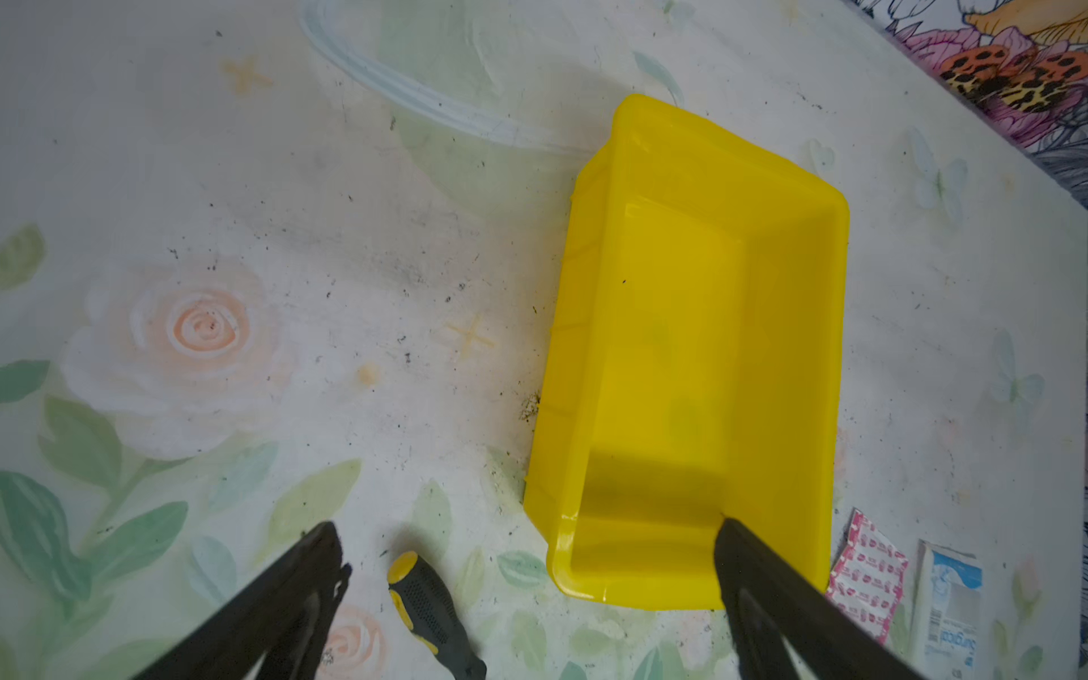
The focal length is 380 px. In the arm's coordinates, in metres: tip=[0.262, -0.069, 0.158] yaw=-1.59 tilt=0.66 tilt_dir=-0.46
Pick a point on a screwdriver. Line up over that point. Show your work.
Screwdriver: at (417, 589)
Going straight down, the gripper lands at: (451, 447)
Error right in the image ~ -0.019 m
Error up in the image ~ -0.064 m
Image right, in the arm's axes = (cos(yaw), sin(yaw)) = (cos(-1.59), sin(-1.59)) = (-0.019, -1.000)
Image up, in the arm's axes = (-sin(yaw), cos(yaw)) = (1.000, -0.019)
Move = error right * image right + error up * image up = -0.019 * (-0.019, -1.000) + (-0.064) * (1.000, -0.019) = (-0.064, 0.020) m
Target = tip + move = (0.262, -0.069) + (-0.064, 0.020) = (0.198, -0.049) m
Distance to move = sqrt((-0.064)**2 + 0.020**2) = 0.067 m
Lined up before moving (within 0.02 m)? 0.067 >= 0.02, so no
